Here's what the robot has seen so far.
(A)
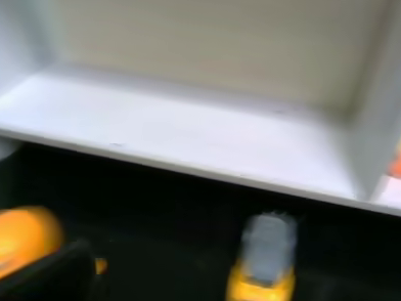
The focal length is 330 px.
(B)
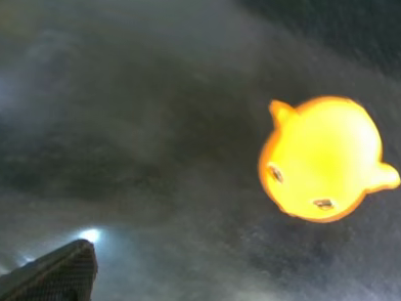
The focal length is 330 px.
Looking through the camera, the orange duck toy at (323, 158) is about 14.5 cm away.
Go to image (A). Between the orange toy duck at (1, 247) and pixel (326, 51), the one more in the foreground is the orange toy duck at (1, 247).
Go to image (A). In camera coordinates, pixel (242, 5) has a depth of 45.8 cm.
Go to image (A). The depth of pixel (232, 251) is 41.8 cm.
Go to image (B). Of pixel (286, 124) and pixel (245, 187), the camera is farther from pixel (245, 187).
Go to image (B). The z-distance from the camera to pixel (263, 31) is 32.4 cm.
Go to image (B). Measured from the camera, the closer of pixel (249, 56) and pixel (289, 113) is pixel (289, 113).
